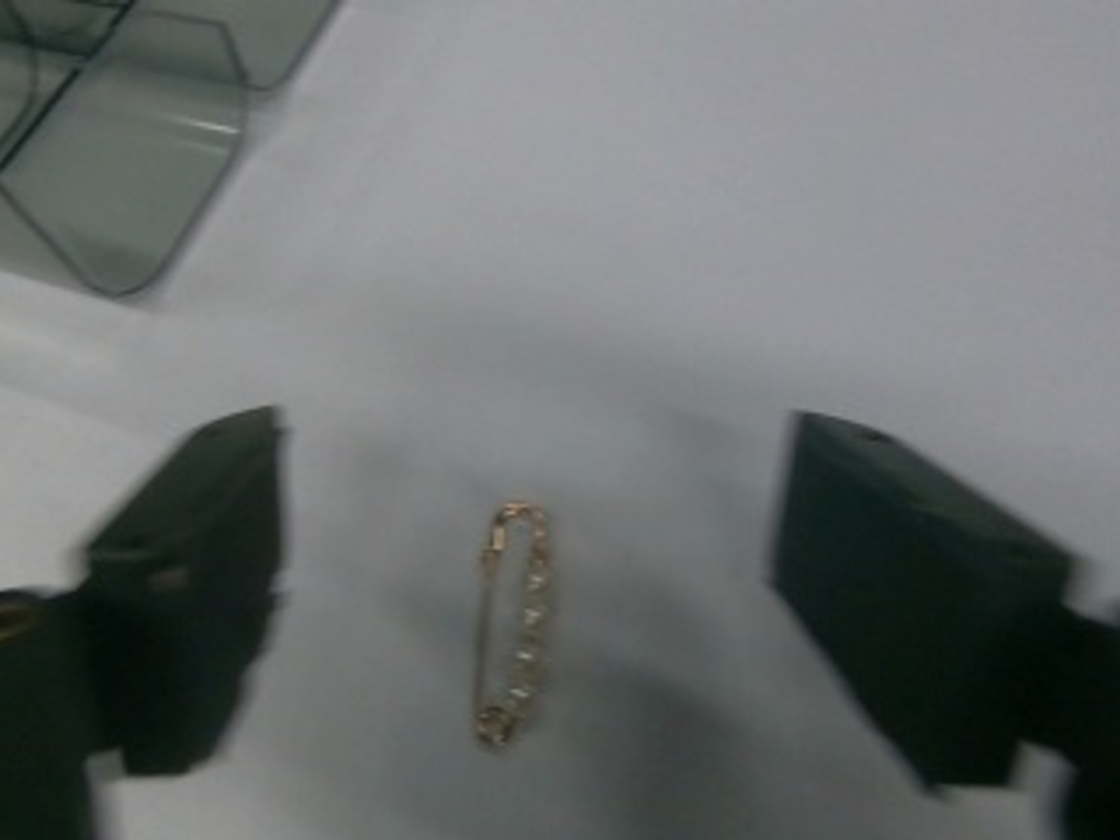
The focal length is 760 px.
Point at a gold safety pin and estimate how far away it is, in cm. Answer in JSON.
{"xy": [516, 624], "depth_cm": 12.5}
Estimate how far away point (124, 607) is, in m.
0.063
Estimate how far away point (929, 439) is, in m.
0.130
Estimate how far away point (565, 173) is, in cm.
16.3
